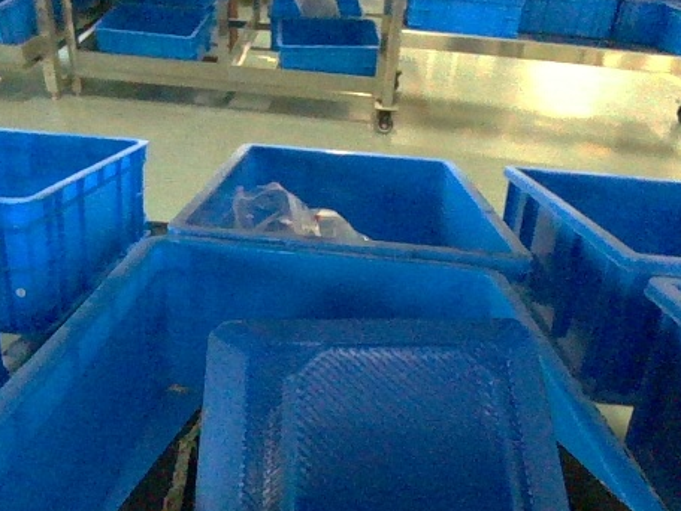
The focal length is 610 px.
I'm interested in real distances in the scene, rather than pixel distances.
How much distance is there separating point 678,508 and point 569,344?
24.6 centimetres

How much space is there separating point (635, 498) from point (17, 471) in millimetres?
302

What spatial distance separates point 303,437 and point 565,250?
0.740 m

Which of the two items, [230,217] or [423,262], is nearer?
[423,262]

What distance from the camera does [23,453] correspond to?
0.980ft

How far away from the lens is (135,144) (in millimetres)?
1005

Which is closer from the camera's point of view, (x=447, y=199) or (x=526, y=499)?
(x=526, y=499)

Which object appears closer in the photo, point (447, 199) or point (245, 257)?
point (245, 257)

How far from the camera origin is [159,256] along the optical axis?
1.764ft

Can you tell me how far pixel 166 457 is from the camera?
72mm

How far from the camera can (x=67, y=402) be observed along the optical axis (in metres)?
0.354

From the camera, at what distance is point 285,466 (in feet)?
0.211

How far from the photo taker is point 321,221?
886 mm

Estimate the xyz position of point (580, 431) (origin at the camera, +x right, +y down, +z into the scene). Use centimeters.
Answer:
(13.0, 9.6, 32.8)

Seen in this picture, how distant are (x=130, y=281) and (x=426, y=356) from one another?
1.420 ft

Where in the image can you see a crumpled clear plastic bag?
(278, 209)

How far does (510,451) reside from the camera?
6.9 cm

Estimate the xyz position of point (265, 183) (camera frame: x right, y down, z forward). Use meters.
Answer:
(-0.125, -0.118, 1.002)
